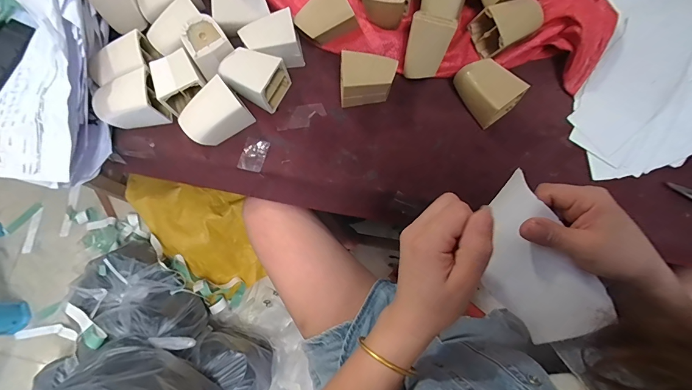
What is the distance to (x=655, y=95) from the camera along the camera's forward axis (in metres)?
0.456

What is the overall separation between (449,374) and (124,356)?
2.598 feet

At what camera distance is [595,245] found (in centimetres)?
27.5

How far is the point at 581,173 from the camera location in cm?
45.8

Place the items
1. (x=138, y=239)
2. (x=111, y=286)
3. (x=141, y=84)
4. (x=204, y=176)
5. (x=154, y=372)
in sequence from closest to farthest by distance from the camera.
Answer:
1. (x=141, y=84)
2. (x=204, y=176)
3. (x=154, y=372)
4. (x=111, y=286)
5. (x=138, y=239)

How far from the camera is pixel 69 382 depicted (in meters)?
0.711

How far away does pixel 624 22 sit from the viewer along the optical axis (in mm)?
474

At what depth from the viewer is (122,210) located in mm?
1156

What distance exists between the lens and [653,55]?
0.480 m

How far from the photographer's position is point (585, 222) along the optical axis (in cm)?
28.5

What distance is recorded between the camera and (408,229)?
27.6 cm

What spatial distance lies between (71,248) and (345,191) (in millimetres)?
1143

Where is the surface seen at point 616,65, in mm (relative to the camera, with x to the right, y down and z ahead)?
(373, -179, 478)

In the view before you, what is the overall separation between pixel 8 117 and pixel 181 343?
614mm

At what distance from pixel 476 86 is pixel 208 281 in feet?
3.024

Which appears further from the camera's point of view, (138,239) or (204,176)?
(138,239)

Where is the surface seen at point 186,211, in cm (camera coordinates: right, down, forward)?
(-45.9, 4.7, 99.8)

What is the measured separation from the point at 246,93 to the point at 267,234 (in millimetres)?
197

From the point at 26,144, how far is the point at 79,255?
84.8 cm

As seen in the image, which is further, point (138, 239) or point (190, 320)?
point (138, 239)

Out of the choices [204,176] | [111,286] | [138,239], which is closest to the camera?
[204,176]

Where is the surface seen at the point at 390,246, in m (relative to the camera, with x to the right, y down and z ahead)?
(0.125, 0.146, 0.983)

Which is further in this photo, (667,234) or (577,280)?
(667,234)
